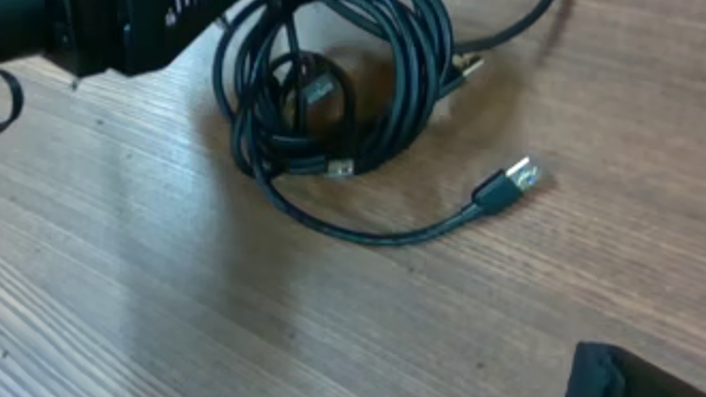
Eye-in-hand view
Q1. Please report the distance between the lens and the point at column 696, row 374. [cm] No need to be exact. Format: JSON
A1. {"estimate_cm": 30}

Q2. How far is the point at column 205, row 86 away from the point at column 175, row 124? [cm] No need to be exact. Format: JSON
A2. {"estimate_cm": 3}

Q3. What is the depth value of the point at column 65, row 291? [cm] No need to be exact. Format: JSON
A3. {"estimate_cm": 41}

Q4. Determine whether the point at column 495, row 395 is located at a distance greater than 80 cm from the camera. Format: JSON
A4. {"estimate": false}

